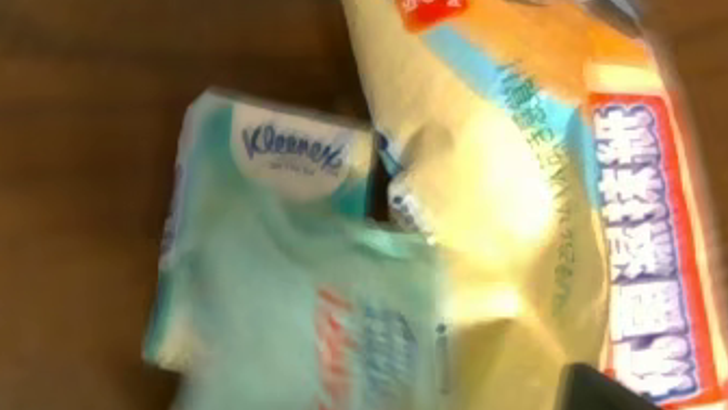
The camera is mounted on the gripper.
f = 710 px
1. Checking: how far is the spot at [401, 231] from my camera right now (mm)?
208mm
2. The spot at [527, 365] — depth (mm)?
199mm
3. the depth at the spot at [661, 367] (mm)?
197mm
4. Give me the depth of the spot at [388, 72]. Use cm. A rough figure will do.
19cm
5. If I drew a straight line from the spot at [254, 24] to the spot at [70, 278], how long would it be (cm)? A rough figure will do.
10cm
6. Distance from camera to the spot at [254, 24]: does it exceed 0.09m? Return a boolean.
True
